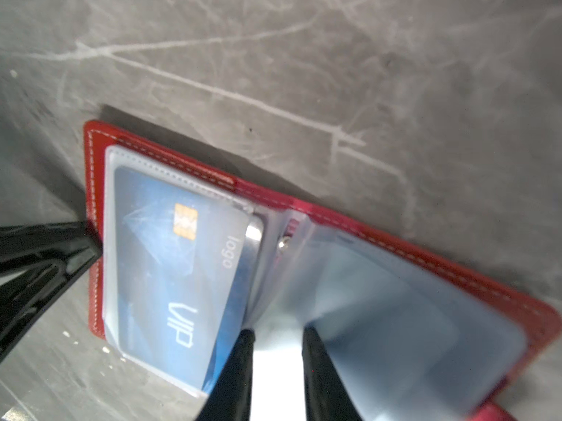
How much must you move, and which ways, to put your fingers on the light blue credit card at pixel (167, 261)? Measure in m. Left 0.041m; up 0.025m; forward 0.014m.
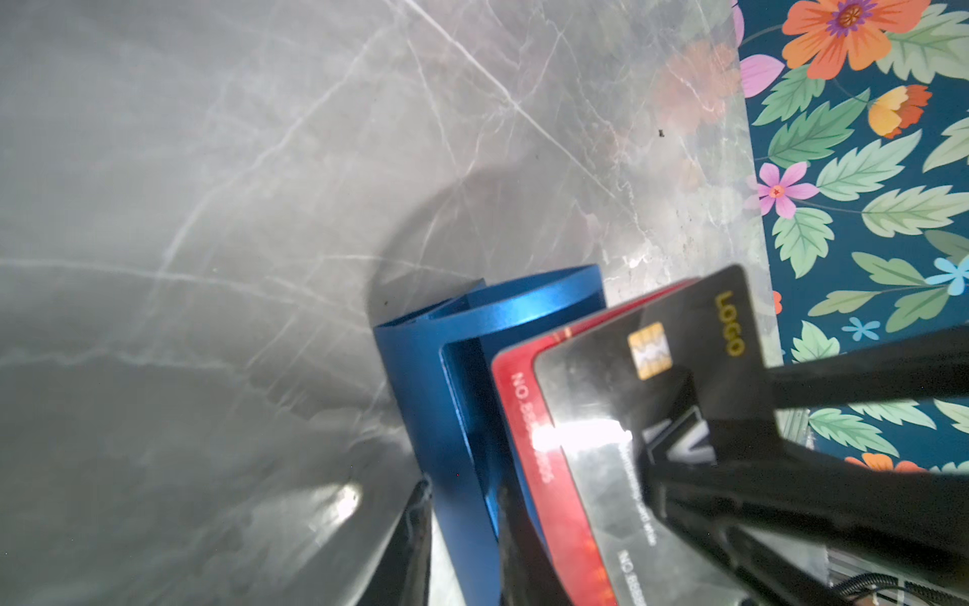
How much must you move, and which ways, to put your fingers on the small blue tray at pixel (429, 367)? Measure in m. Left 0.010m; up 0.039m; forward 0.002m.
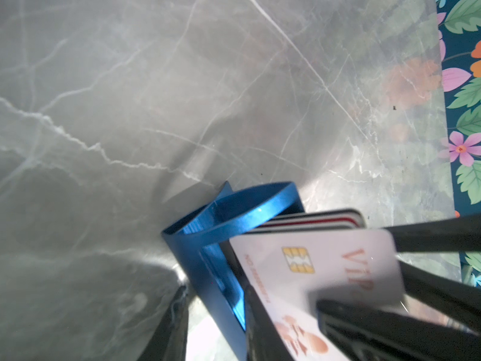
How much must you move, and which ways, to put your fingers on the chip at pixel (296, 260)? Measure in m. Right 0.028m; up 0.029m; back 0.008m.
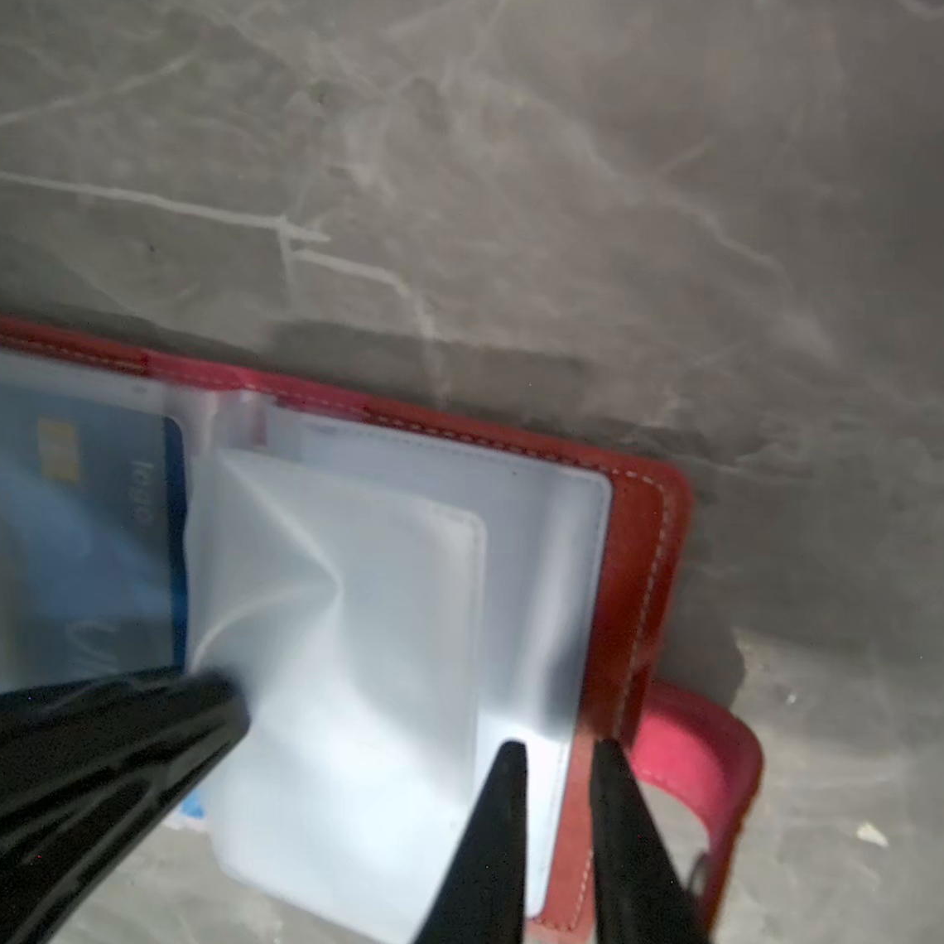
How much must you move, and which ways, to put your fingers on the card holder at pixel (639, 573)? Measure in m. Right 0.017m; up 0.026m; forward 0.018m.
